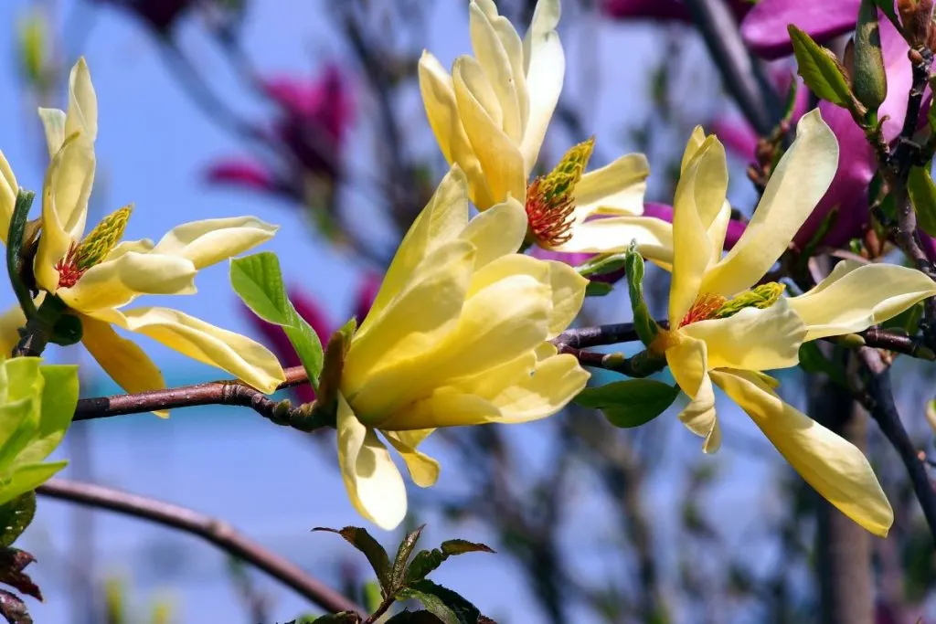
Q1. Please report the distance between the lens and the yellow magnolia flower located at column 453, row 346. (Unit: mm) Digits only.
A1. 541

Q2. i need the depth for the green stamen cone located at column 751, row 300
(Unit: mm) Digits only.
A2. 625

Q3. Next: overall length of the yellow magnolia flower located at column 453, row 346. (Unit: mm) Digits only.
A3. 103

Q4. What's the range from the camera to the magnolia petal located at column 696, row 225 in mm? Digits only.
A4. 592

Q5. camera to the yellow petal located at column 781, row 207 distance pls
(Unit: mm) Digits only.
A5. 613

